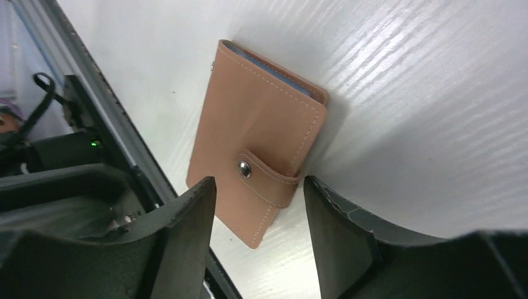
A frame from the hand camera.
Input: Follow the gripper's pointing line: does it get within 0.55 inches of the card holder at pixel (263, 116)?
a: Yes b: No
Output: b
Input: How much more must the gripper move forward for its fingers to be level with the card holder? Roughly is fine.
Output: 1 inch
